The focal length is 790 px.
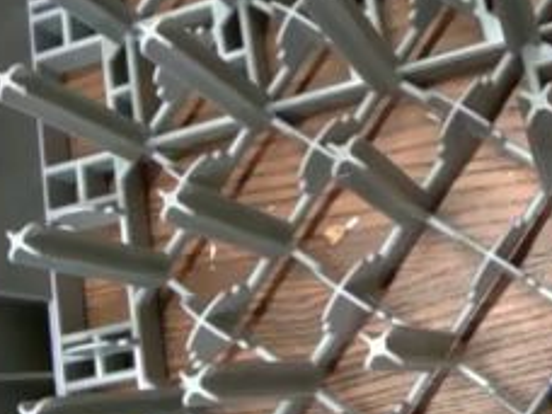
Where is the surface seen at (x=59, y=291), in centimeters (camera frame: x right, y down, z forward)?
(-8.6, 3.5, 33.3)

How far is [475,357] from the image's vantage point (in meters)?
0.28

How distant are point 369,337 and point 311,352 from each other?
10.7 cm

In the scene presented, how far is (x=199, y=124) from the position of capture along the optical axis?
0.32m

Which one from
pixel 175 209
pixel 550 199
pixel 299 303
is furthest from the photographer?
pixel 299 303

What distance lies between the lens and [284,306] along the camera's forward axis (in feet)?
1.02

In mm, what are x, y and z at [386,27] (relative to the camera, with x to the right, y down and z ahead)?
(44, -71, 309)

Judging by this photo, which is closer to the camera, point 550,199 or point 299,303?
point 550,199

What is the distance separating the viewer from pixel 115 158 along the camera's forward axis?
1.102 feet

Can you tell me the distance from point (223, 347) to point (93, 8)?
140mm

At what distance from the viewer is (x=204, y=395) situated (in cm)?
21.4

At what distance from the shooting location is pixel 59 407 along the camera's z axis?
0.24 m

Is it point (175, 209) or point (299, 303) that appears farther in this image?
point (299, 303)

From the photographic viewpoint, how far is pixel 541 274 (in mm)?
270

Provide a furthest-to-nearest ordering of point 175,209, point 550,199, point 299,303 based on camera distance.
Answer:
point 299,303
point 550,199
point 175,209

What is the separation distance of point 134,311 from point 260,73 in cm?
10.6

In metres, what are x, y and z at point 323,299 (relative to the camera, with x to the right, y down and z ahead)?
(0.019, 0.035, 0.302)

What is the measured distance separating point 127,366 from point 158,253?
2.00 inches

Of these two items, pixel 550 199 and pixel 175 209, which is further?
pixel 550 199

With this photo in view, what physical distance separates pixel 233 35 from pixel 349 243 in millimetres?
100

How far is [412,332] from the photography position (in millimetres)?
214

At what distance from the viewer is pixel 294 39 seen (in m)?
0.30

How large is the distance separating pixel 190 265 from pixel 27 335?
6.8cm
